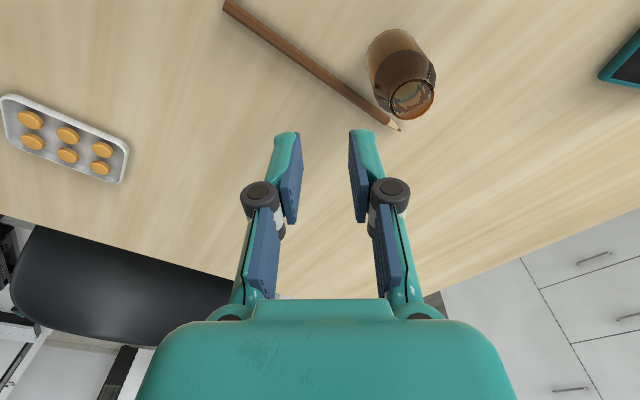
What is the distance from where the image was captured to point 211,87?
0.682 feet

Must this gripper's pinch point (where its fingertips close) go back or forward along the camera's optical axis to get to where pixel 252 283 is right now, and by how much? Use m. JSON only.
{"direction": "back", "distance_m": 0.055}

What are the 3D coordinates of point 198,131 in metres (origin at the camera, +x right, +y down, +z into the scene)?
(-0.109, -0.061, 0.237)

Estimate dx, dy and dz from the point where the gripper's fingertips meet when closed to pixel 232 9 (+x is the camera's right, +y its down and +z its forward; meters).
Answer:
(-0.057, -0.101, 0.029)

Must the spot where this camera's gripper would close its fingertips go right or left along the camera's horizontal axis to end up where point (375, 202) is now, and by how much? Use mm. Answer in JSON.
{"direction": "right", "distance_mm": 19}

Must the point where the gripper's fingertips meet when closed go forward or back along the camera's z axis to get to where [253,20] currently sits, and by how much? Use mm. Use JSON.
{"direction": "forward", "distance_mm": 34}

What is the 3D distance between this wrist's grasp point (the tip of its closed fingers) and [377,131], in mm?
120

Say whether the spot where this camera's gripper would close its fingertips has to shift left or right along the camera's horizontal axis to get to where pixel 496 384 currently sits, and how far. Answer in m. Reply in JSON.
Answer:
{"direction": "right", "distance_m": 0.028}

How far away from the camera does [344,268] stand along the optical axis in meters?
0.41

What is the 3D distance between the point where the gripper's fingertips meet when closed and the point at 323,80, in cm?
9.4

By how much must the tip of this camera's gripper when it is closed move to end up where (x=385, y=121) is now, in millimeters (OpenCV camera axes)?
(52, -48, 85)

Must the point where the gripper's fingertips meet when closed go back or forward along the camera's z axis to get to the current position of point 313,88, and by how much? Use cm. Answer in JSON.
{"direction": "forward", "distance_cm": 7.3}

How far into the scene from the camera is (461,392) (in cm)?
4.5

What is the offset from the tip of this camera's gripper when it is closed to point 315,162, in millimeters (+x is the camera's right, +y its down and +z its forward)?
(-7, -20, 126)

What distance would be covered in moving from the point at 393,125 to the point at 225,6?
0.15 meters

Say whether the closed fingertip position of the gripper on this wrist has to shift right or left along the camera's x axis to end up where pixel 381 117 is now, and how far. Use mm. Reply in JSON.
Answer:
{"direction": "right", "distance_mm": 48}

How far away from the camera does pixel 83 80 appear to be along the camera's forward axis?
20.5 centimetres

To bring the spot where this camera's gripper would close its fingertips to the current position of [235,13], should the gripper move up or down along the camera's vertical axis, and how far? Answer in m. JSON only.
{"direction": "up", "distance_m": 0.100}
